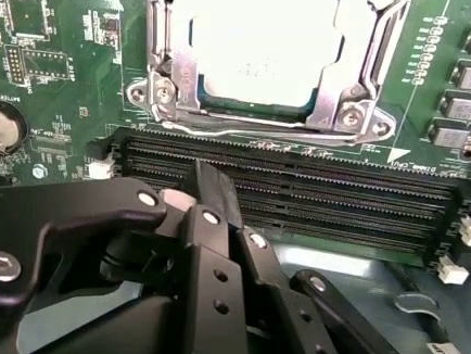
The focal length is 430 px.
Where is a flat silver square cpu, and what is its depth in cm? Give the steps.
Pixel: (263, 40)
Endpoints: (196, 29), (336, 42)
Size in pixels = sqrt((336 - 196)^2 + (42 - 29)^2) = 141 px
Real size ≈ 4.7 cm
Depth = focal length * real size / size in pixels = 430 * 4.7 / 141 = 14.3 cm
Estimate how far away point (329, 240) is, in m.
0.19
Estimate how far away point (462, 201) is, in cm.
15.5
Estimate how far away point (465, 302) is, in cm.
18.1
